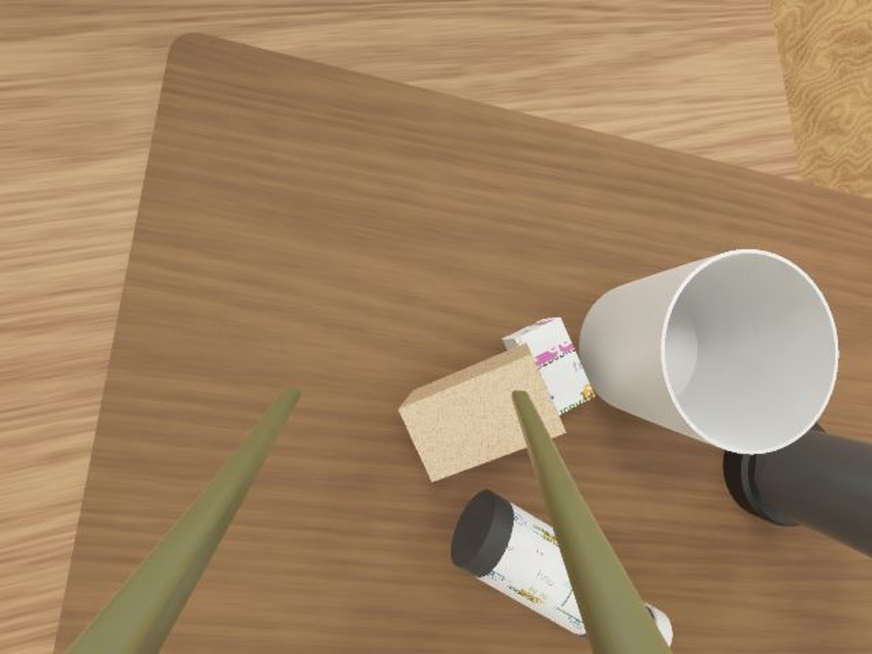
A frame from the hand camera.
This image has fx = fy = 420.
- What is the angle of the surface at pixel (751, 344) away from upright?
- 4 deg.
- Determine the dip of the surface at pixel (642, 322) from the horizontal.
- 87 deg.
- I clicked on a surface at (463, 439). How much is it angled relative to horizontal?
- 20 deg.
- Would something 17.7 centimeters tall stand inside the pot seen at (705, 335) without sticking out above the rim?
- No.
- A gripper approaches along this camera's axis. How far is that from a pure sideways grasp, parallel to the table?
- 81 deg.
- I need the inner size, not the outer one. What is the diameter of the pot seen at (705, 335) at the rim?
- 11.1 centimeters.
